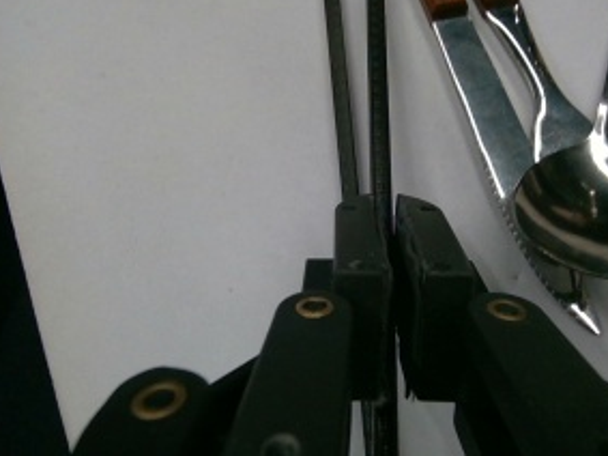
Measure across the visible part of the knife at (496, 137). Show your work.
Real span ≈ 1.4 cm
Endpoints: (478, 145), (520, 128)
Apparent span = √((520 - 478)² + (145 - 128)²) = 45 px
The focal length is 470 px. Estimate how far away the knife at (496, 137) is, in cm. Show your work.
Depth = focal length · real span / apparent span = 470 · 1.4 / 45 = 14.6 cm
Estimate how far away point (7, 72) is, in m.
0.17
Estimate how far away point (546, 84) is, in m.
0.14
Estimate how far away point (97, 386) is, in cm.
12.0
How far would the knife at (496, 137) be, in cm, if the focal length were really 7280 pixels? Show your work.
Depth = focal length · real span / apparent span = 7280 · 1.4 / 45 = 226.5 cm
